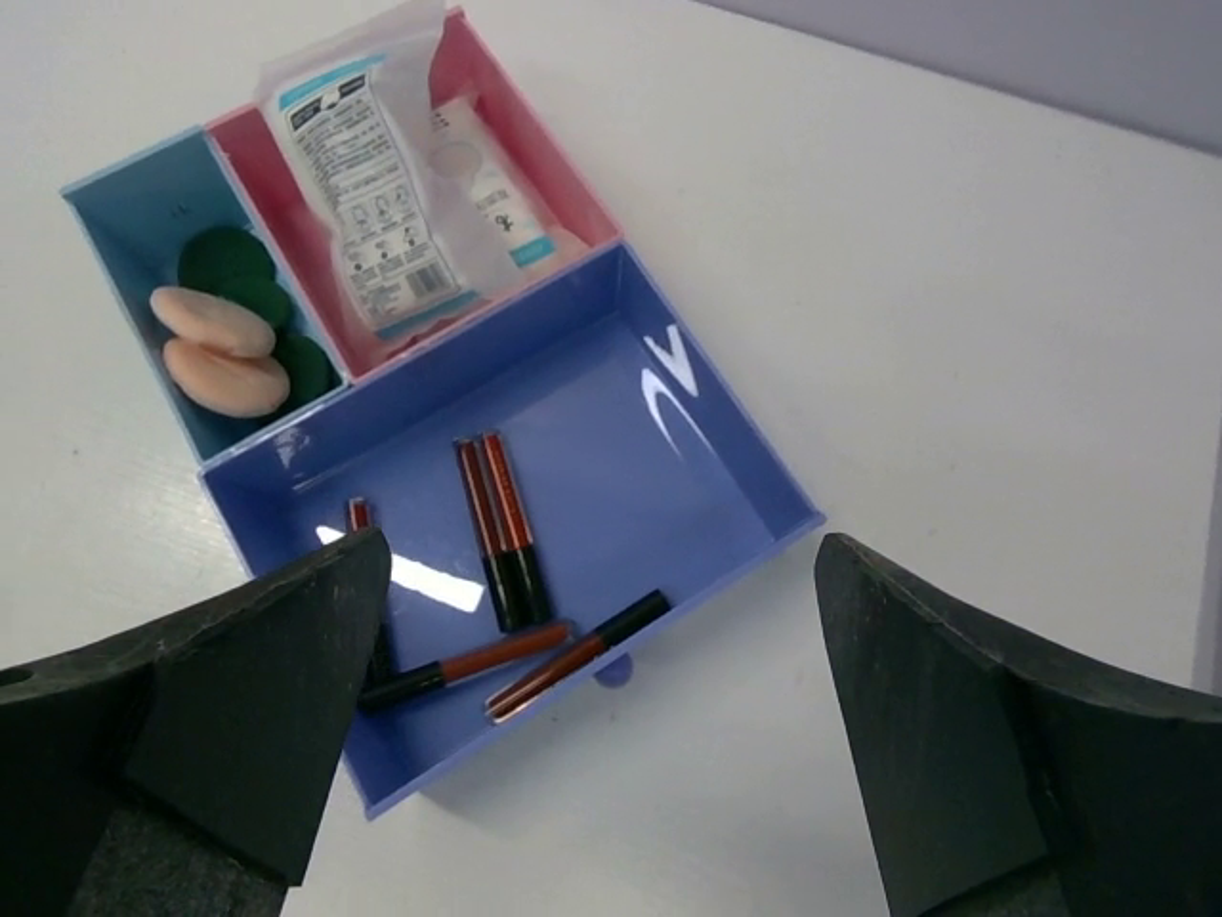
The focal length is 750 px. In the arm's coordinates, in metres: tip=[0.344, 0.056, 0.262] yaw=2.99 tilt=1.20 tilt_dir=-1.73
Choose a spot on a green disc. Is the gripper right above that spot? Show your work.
Green disc: pixel (222, 253)
Where the gripper would land: (605, 643)
Offset right in the picture ≈ -0.221 m
Offset up in the picture ≈ 0.211 m
Picture right, in the arm's axes = (cos(yaw), sin(yaw)) = (cos(2.99), sin(2.99)) = (-0.989, 0.151)
Picture up, in the arm's axes = (-sin(yaw), cos(yaw)) = (-0.151, -0.989)
Move = offset right * picture right + offset up * picture up = -0.221 * (-0.989, 0.151) + 0.211 * (-0.151, -0.989) = (0.187, -0.242) m
Target = tip + move = (0.344, 0.056) + (0.187, -0.242) = (0.531, -0.186) m
Distance to move = sqrt(0.187^2 + (-0.242)^2) = 0.306 m
Lined up (within 0.02 m)? 0.306 >= 0.02, so no
